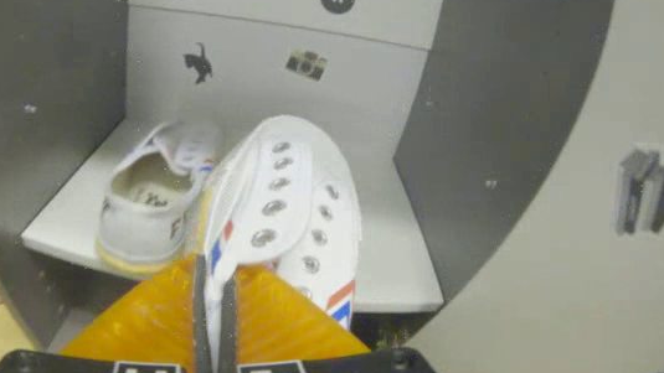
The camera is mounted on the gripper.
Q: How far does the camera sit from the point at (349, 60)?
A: The point at (349, 60) is at a depth of 43.3 cm.
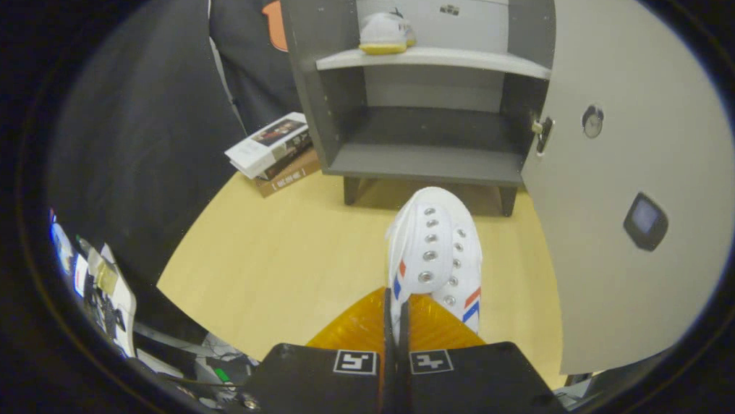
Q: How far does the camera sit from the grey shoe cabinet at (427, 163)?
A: The grey shoe cabinet at (427, 163) is at a depth of 42.0 cm.
